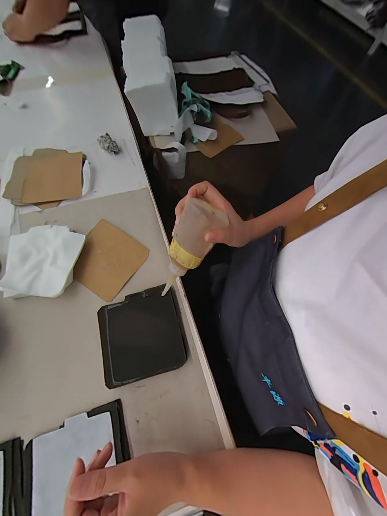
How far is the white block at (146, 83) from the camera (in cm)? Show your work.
Opposite edges: (144, 16), (154, 135)
Real size: about 33.3 cm
Size in pixels = sqrt((154 - 144)^2 + (135 - 16)^2) = 119 px
Focal length: about 200 px
Distance = focal length * real size / size in pixels = 200 * 33.3 / 119 = 56.0 cm
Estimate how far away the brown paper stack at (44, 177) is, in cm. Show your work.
Opposite edges: (5, 185), (83, 185)
Real size: about 18.0 cm
Size in pixels = 83 - 5 = 78 px
Distance = focal length * real size / size in pixels = 200 * 18.0 / 78 = 46.2 cm
